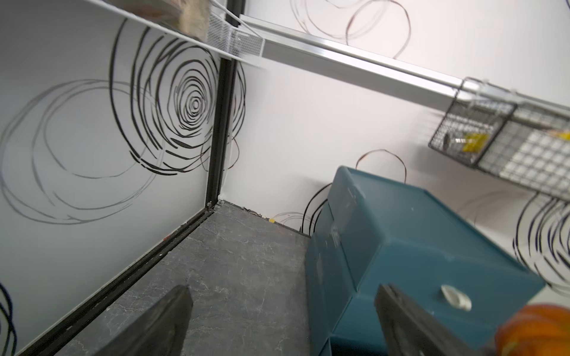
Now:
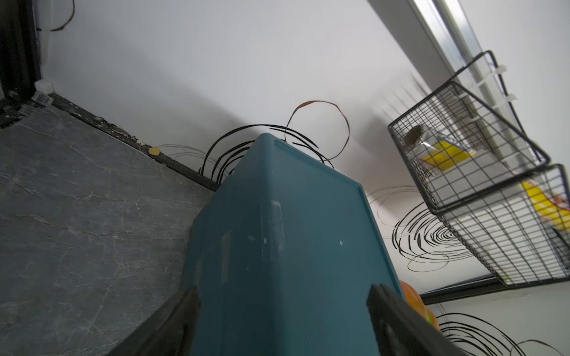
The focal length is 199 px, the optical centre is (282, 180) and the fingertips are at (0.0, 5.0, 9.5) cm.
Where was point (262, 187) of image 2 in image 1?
[346, 182]
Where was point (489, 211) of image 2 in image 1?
[522, 151]
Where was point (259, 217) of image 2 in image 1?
[349, 194]
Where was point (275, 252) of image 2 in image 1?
[362, 199]
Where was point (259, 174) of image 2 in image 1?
[343, 182]
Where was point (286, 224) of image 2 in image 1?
[365, 192]
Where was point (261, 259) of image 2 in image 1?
[356, 206]
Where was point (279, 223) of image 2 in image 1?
[360, 190]
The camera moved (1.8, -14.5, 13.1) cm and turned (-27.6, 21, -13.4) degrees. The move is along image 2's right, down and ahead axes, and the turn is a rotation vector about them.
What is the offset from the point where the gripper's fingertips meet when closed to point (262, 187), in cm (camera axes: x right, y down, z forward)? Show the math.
Same point in image 1: (346, 182)
Lens distortion: small
Corrected for the turn = (346, 182) rotated by (27.6, -21, 13.4) degrees = (282, 89)
Parallax in y = 89 − 187 = -98 px
Pixels from centre = 89 − 180 = -91 px
Depth = (focal length × move down − pixels from centre × move ahead) ÷ parallax = (199 × (-14.5) − (-91) × 13.1) ÷ (-98) = (-2885.5 − (-1192.1)) ÷ (-98) = -1693.4 ÷ (-98) = 17.3 cm
Right of the camera = (x − centre x) × depth ÷ focal length = (262 − 282) × 17.3 ÷ 199 = -1.7 cm
Down from the camera = (y − centre y) × depth ÷ focal length = (187 − 180) × 17.3 ÷ 199 = 0.6 cm
Offset = (right, down, depth) − fingertips = (-1.7, 0.6, 17.3) − (0.0, 5.0, 9.5) = (-1.7, -4.4, 7.8) cm
Would closing now pinch that exact spot? no
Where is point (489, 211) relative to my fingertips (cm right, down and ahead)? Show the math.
Same point in image 1: (522, 151)
Lens distortion: small
Corrected for the turn = (522, 151) rotated by (27.6, -21, 13.4) degrees = (419, 107)
Parallax in y = 107 − 211 = -104 px
Pixels from centre = 107 − 180 = -73 px
Depth = (focal length × move down − pixels from centre × move ahead) ÷ parallax = (199 × (-14.5) − (-73) × 13.1) ÷ (-104) = (-2885.5 − (-956.3)) ÷ (-104) = -1929.2 ÷ (-104) = 18.6 cm
Right of the camera ≈ 19.4 cm
Down from the camera ≈ 2.7 cm
Offset = (right, down, depth) − fingertips = (19.4, 2.7, 18.6) − (0.0, 5.0, 9.5) = (19.4, -2.3, 9.1) cm
Would closing now pinch that exact spot? no
